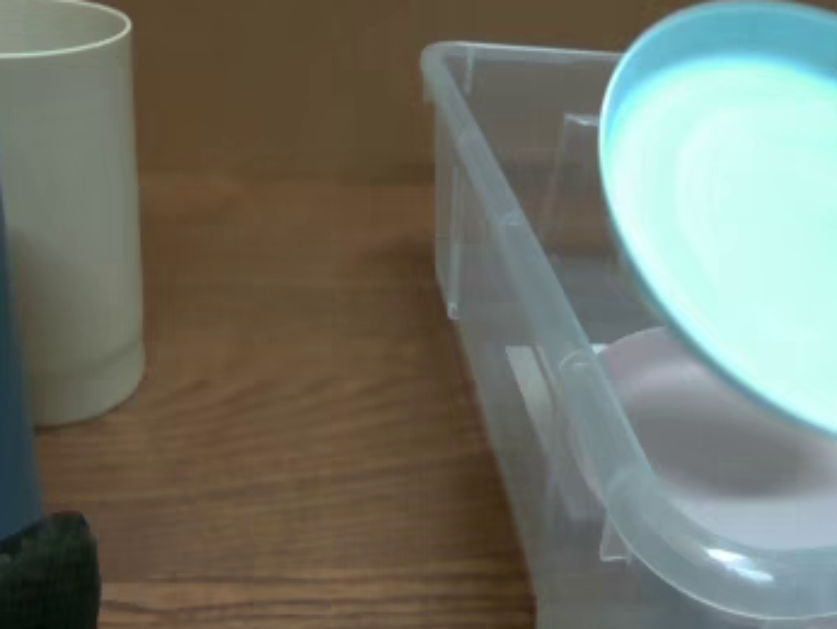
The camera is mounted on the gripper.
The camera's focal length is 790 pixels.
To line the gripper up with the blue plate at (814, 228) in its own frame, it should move 0.12 m to the right and 0.04 m down.
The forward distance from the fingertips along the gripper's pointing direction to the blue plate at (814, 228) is 0.21 m.
